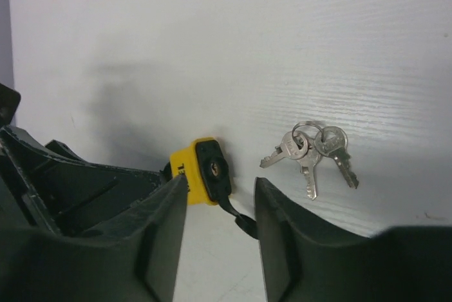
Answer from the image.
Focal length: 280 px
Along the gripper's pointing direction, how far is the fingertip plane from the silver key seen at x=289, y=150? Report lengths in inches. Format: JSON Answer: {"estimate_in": 1.4}
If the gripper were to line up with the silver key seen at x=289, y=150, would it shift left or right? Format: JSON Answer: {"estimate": "right"}
